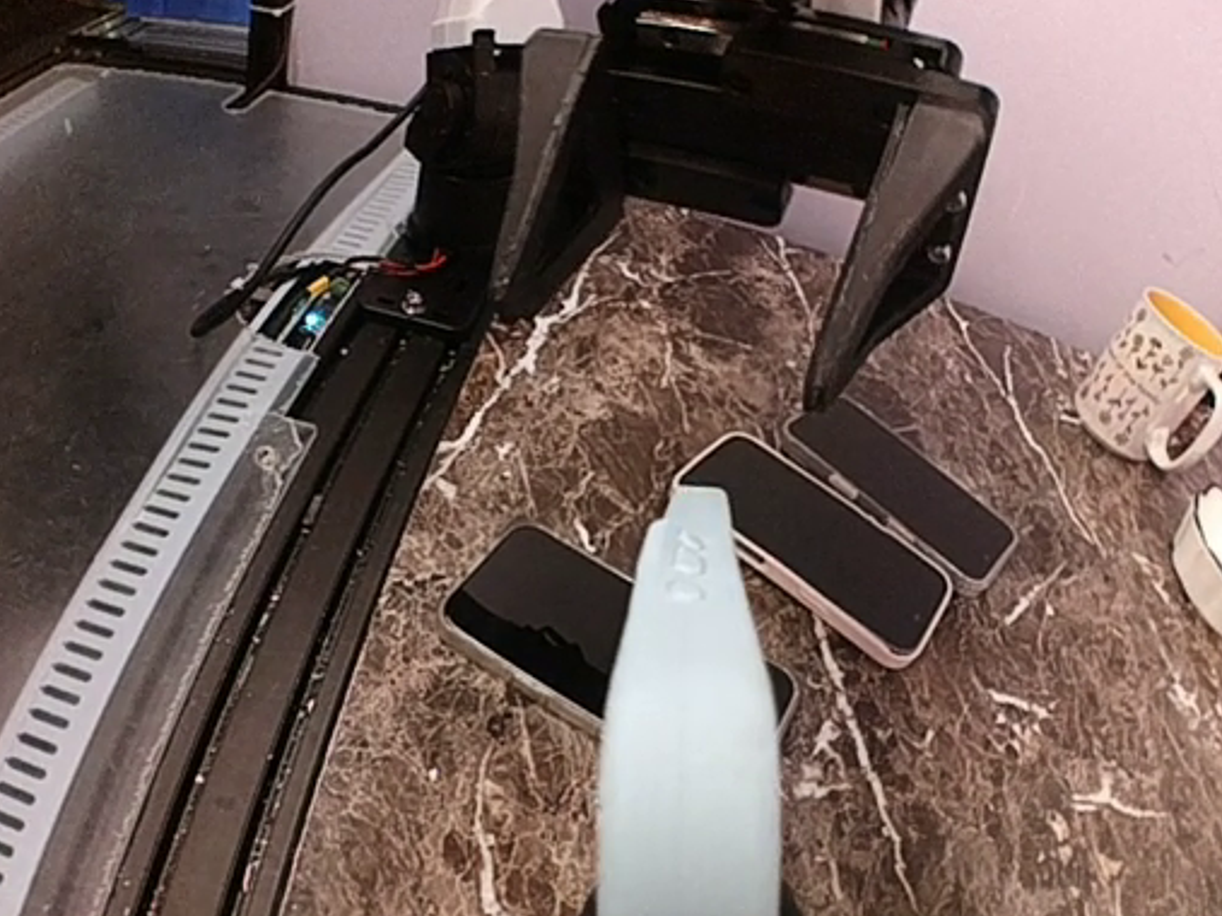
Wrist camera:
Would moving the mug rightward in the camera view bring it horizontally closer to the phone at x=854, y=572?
no
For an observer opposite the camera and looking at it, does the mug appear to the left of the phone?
yes
